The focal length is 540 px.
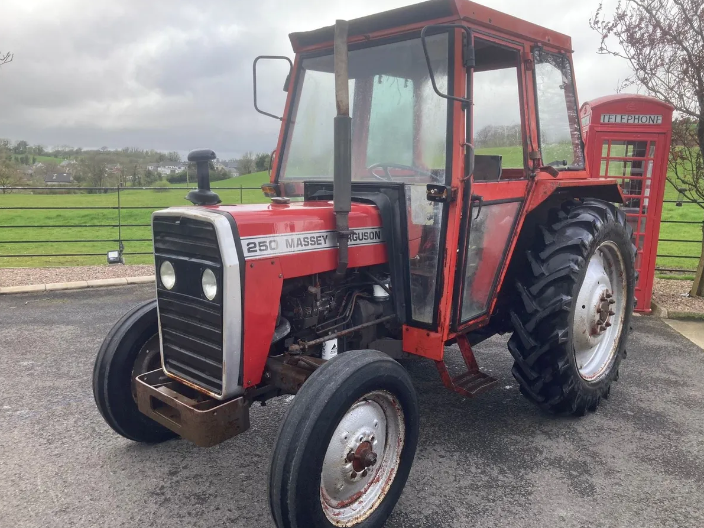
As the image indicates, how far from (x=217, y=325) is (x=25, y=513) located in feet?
4.21

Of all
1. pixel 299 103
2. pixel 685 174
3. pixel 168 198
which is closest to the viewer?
pixel 299 103

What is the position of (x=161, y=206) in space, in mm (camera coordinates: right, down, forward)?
(-5981, -1814, 16824)

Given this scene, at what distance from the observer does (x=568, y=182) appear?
11.5ft

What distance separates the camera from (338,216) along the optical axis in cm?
254

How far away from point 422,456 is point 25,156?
15.6 metres

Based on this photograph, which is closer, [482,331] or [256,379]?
[256,379]

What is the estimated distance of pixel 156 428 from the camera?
3068 millimetres

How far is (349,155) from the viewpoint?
7.86ft

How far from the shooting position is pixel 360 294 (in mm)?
3008

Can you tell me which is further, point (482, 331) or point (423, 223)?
point (482, 331)

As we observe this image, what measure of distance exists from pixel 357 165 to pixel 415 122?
425mm

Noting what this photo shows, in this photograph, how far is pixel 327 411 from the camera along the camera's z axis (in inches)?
83.4

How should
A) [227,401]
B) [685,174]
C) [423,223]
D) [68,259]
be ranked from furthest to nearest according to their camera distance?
[68,259], [685,174], [423,223], [227,401]

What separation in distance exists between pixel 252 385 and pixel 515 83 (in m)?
2.35

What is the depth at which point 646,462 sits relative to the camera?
301 cm

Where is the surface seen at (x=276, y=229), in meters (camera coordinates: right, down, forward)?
(-0.34, -0.16, 2.46)

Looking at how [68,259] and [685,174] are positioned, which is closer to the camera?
[685,174]

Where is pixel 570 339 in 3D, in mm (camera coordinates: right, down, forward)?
(1319, 453, 3241)

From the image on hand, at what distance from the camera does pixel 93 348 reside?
4.73 m

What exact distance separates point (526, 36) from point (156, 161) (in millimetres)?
11359

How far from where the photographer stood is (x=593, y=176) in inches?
239

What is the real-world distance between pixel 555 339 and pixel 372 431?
1352mm
